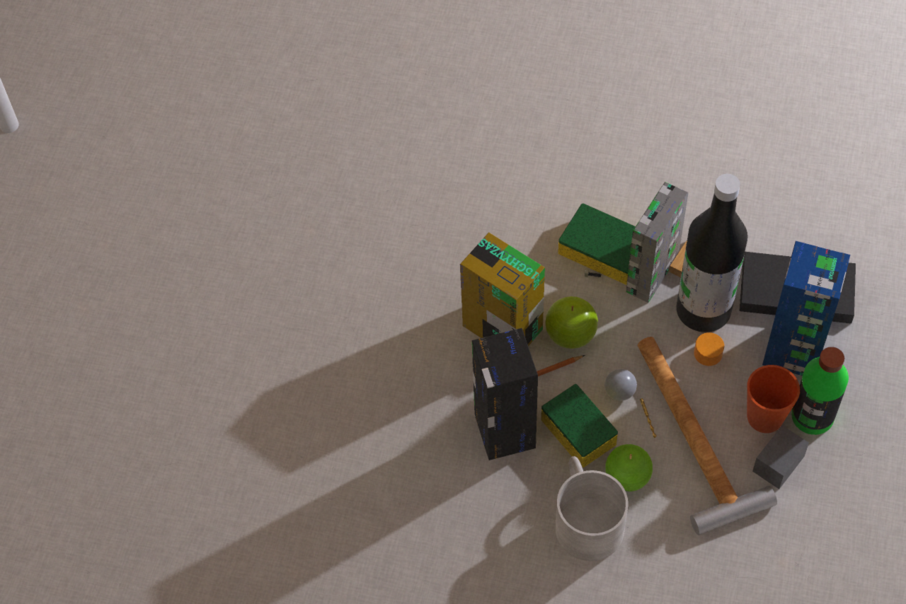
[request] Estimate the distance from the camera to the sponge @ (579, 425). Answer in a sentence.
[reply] The photo places the sponge @ (579, 425) at a depth of 223 cm.
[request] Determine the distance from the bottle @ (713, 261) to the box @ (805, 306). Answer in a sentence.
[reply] The 3D distance between the bottle @ (713, 261) and the box @ (805, 306) comes to 13 cm.
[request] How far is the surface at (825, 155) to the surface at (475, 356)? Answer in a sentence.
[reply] The 3D distance between the surface at (825, 155) and the surface at (475, 356) comes to 69 cm.
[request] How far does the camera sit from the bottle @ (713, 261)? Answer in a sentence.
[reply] From where the picture was taken, the bottle @ (713, 261) is about 218 cm away.
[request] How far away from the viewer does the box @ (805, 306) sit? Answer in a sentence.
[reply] The distance from the camera to the box @ (805, 306) is 215 cm.
